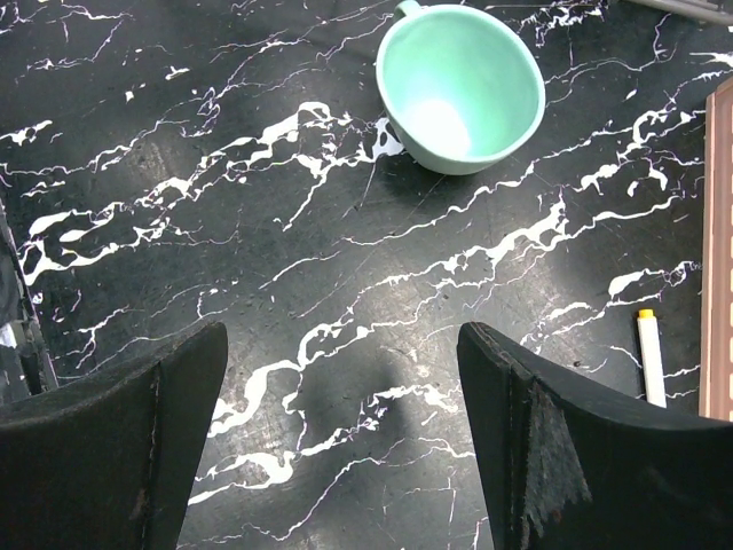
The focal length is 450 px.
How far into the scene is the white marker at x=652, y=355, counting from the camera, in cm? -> Depth: 26.5 cm.
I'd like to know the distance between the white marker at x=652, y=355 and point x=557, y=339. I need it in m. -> About 0.055 m, straight-line.
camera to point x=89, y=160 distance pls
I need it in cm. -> 28.7 cm from the camera.
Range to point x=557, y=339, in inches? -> I'd say 10.7 in.
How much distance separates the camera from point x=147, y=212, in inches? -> Somewhere near 11.1 in.
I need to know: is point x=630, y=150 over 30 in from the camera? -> No.
